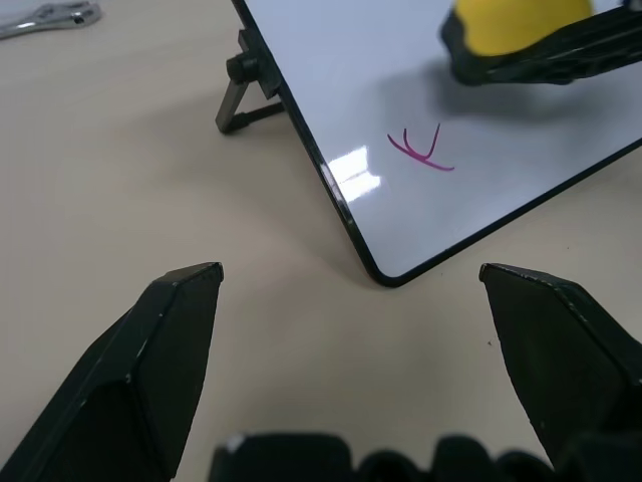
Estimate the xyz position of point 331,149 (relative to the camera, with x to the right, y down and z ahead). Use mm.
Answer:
(5, -43, 179)

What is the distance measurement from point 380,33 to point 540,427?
0.608 feet

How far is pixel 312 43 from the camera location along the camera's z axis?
0.184 metres

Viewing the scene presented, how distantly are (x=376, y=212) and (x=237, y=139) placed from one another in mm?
113

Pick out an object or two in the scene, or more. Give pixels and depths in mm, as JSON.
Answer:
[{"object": "red drawing", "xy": [420, 157], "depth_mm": 191}]

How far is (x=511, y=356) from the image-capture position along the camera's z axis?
89 mm

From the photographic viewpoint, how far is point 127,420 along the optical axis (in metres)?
0.061

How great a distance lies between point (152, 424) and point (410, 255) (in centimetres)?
14.0

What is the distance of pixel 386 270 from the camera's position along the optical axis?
0.179m

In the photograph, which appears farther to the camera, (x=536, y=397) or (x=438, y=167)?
(x=438, y=167)

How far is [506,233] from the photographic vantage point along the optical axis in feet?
0.663

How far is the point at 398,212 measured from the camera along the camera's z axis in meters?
0.184

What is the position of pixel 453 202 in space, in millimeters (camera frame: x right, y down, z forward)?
(65, -20, 193)

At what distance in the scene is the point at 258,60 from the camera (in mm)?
172

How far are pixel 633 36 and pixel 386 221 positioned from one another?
12.3cm

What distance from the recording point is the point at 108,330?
0.065 meters

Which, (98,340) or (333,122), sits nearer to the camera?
(98,340)

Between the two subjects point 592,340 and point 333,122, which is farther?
point 333,122
